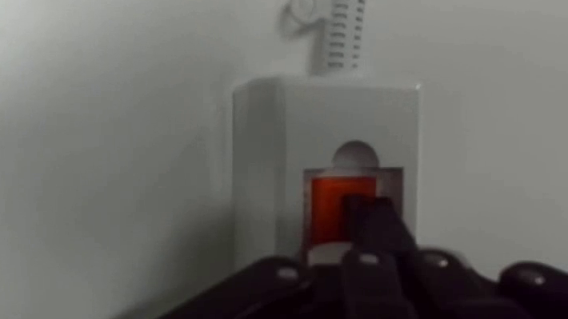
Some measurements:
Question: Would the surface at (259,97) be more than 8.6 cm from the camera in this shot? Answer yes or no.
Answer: Yes

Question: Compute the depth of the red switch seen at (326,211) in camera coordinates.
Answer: 17.0 cm

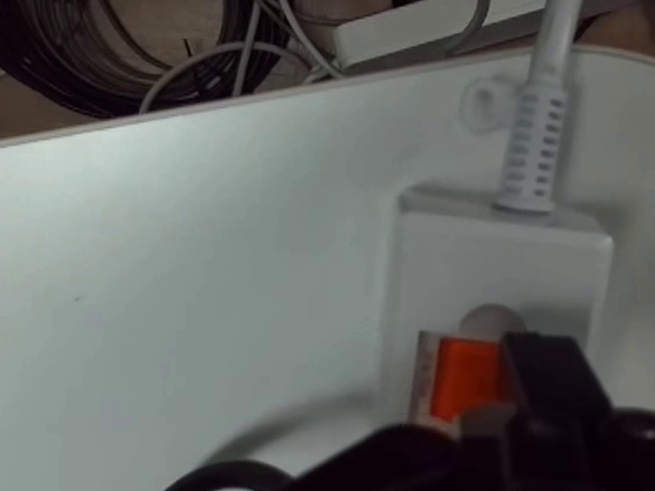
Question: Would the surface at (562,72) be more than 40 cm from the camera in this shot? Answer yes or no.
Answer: No

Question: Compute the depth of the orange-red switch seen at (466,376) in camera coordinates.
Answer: 19.7 cm

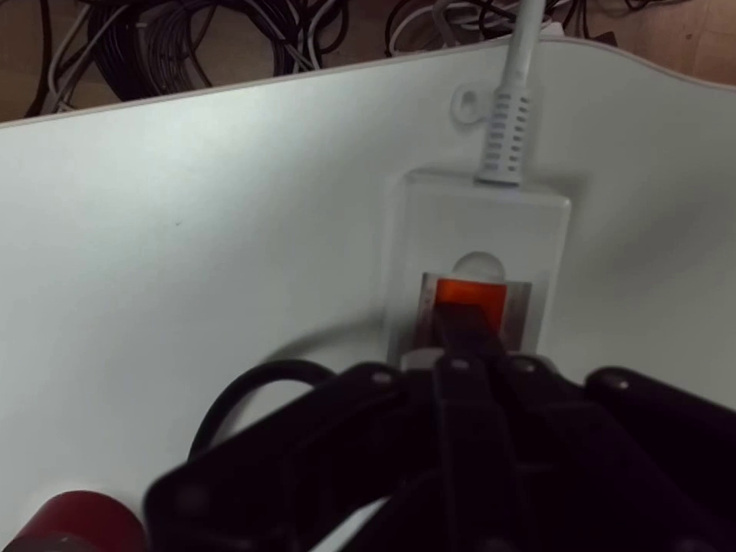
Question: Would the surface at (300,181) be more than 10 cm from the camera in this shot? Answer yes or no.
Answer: Yes

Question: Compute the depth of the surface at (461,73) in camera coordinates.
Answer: 19.2 cm

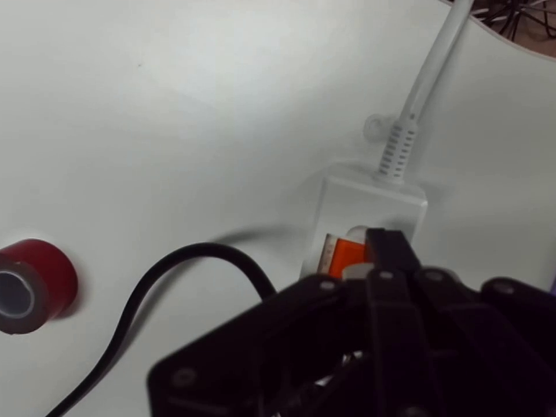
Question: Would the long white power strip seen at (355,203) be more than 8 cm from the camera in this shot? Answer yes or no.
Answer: Yes

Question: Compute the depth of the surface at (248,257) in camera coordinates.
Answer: 23.4 cm

